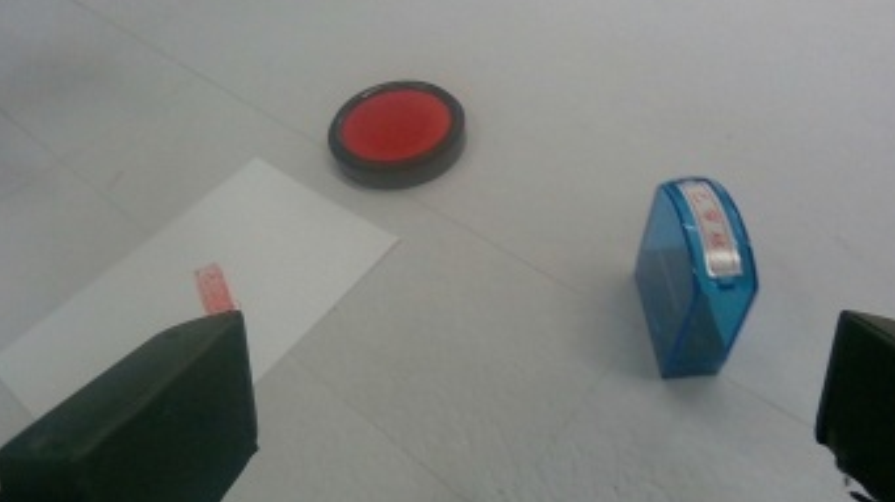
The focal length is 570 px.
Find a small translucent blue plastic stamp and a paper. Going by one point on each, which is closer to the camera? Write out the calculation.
Small translucent blue plastic stamp: at (696, 272), depth ≈ 17.0 cm
Paper: at (263, 237), depth ≈ 26.6 cm
Depths: 17.0 < 26.6
Closer: small translucent blue plastic stamp
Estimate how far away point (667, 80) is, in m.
0.305
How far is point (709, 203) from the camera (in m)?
0.178
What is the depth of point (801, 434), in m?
0.192
